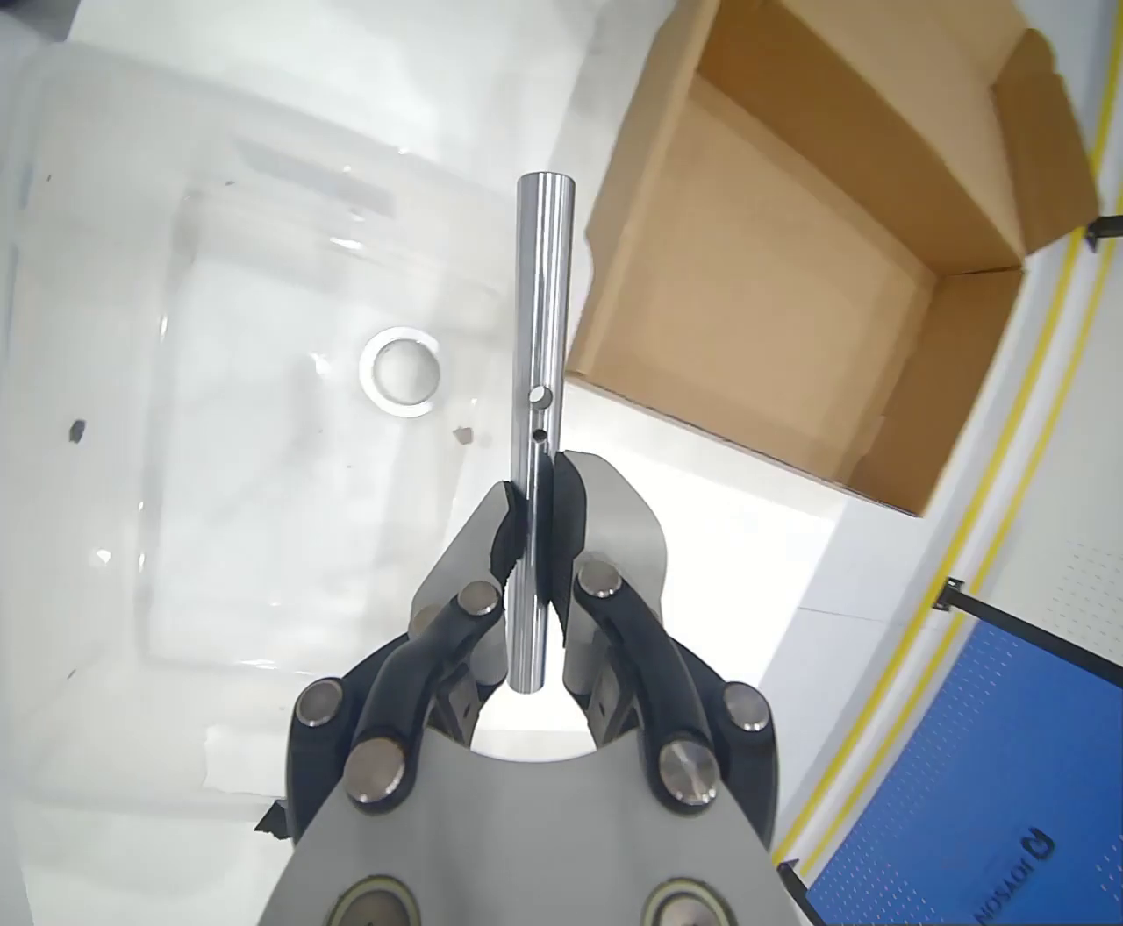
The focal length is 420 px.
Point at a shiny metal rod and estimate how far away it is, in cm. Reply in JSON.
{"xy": [543, 289], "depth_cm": 10.4}
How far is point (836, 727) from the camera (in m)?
1.630
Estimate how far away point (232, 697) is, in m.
0.275
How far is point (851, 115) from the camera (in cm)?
22.1
